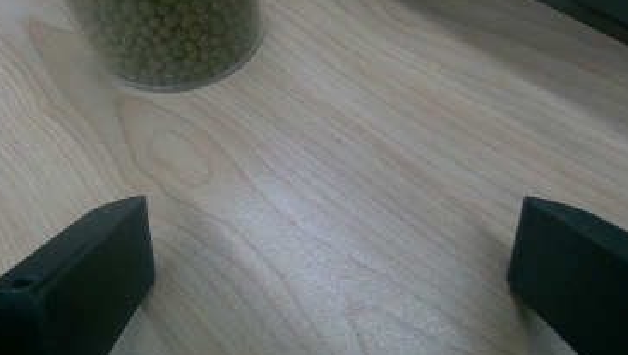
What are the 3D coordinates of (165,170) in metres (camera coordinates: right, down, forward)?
(-0.042, -0.002, 0.104)

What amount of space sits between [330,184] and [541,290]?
0.175 feet

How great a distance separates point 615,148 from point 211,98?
119mm

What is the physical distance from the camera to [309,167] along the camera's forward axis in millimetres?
105

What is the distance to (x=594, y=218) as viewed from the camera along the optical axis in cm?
7.2

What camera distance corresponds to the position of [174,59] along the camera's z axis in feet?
0.355

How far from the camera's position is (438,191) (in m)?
0.102

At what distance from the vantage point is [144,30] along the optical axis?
9.9 centimetres

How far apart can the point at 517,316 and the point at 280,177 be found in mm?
67

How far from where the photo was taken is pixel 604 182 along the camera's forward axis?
0.104 metres

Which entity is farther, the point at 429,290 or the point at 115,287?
the point at 429,290

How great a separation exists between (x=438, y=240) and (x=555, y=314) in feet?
0.096

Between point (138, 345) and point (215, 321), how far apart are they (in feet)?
0.059

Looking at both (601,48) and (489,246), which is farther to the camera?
(601,48)

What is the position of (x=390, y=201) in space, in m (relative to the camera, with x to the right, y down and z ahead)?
(0.020, 0.006, 0.101)

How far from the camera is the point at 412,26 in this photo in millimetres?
133

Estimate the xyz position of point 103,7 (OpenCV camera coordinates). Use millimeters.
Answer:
(-54, -44, 94)

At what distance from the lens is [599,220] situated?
71 mm

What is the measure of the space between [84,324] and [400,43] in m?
0.119

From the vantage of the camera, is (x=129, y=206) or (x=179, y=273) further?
(x=179, y=273)

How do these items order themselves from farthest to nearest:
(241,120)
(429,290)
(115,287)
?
(241,120) → (429,290) → (115,287)

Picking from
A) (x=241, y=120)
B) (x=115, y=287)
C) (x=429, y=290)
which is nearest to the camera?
(x=115, y=287)

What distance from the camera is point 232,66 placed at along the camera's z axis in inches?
4.72
